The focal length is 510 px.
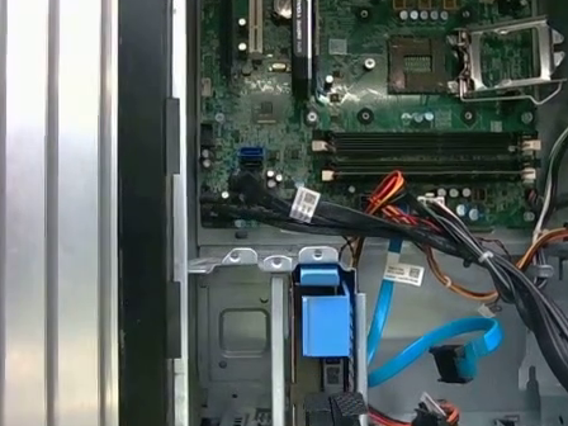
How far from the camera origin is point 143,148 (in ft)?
0.675

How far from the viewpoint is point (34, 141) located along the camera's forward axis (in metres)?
0.385

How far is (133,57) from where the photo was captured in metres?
0.207

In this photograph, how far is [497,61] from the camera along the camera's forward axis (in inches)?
14.30

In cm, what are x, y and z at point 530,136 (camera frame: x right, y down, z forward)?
(17.5, -5.4, 35.1)

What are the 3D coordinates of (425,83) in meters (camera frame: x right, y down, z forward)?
(0.102, -0.094, 0.362)

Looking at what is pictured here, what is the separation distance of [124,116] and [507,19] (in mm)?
295

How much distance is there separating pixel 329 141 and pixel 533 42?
0.165 m

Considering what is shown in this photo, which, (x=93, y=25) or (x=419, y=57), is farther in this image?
(x=93, y=25)

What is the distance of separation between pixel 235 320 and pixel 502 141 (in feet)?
0.764

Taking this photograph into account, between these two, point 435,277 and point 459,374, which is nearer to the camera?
point 459,374

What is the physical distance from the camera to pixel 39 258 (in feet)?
1.250

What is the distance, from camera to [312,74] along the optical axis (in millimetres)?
309

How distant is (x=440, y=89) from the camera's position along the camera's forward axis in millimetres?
361

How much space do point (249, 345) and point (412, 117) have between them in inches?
8.09

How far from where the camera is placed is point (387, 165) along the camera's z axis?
35.1 cm

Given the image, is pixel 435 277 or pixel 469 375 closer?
pixel 469 375
